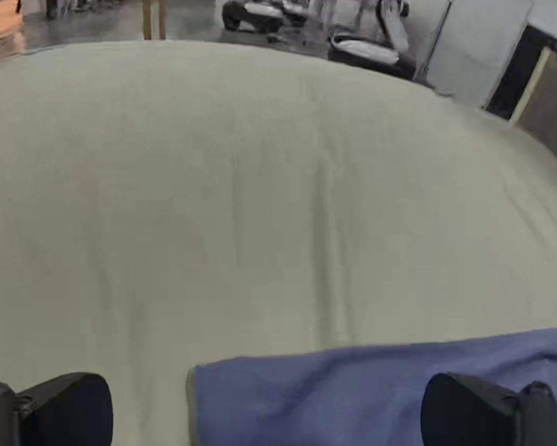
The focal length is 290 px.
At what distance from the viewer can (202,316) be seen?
16.2 centimetres

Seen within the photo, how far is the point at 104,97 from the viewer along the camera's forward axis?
0.347 meters

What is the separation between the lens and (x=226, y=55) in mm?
576

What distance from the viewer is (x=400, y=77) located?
2.066 metres

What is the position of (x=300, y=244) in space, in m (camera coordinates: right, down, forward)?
(0.016, 0.016, 0.217)

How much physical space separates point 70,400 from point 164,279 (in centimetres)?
12.0

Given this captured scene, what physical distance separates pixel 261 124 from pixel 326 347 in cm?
27.3

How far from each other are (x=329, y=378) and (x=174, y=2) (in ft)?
22.915

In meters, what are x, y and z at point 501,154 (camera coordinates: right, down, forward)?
(0.508, -0.160, 0.535)

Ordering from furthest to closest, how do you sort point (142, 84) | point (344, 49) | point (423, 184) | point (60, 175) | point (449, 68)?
point (449, 68) > point (344, 49) > point (142, 84) > point (423, 184) > point (60, 175)

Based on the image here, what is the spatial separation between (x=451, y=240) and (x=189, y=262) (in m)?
0.246

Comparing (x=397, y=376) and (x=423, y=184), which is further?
(x=423, y=184)

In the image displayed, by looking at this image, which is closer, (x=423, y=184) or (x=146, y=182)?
(x=146, y=182)

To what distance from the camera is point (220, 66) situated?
0.508 metres

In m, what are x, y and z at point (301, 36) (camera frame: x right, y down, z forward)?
(0.320, -2.424, 3.323)

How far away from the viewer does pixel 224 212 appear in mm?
226

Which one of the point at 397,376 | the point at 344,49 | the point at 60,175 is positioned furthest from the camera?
the point at 344,49

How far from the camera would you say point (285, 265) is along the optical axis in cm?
20.1

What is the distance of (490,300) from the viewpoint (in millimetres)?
216

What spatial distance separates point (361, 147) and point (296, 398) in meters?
0.309

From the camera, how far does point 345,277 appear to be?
0.204 metres

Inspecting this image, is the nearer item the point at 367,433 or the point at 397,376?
the point at 367,433

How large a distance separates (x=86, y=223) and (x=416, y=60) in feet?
12.242
